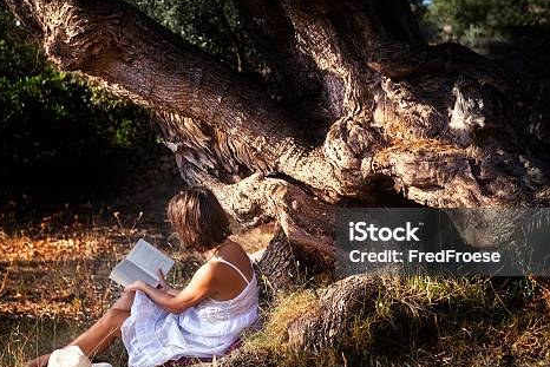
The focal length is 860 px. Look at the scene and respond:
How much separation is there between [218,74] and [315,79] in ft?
2.72

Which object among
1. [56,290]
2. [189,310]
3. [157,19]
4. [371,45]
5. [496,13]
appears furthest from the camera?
[496,13]

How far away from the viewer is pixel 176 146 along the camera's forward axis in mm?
7193

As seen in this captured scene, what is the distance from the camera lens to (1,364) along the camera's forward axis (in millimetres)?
5651

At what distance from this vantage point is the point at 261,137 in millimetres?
6450

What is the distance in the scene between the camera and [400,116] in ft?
19.3

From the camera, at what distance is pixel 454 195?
5.48 meters

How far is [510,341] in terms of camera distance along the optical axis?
5.36m

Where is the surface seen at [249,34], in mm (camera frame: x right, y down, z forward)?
(-214, -1253, 7208)

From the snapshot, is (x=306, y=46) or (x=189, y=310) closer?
(x=189, y=310)

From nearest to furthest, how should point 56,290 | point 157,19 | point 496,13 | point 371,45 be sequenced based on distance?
point 371,45 → point 56,290 → point 157,19 → point 496,13

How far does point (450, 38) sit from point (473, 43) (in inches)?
38.0

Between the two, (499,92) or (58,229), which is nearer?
(499,92)

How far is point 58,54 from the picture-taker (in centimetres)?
606

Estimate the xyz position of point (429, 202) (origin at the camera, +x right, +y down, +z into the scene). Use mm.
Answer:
(1014, 124, 5663)

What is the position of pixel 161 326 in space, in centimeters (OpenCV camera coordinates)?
(-70, 88, 532)

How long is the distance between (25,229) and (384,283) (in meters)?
6.01

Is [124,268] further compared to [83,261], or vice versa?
[83,261]

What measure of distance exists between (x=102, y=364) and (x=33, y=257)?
373 cm

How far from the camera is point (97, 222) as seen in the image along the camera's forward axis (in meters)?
10.4

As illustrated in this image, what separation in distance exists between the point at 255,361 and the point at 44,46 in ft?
9.34

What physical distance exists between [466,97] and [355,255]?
1.40 meters

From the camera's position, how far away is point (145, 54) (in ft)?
20.6
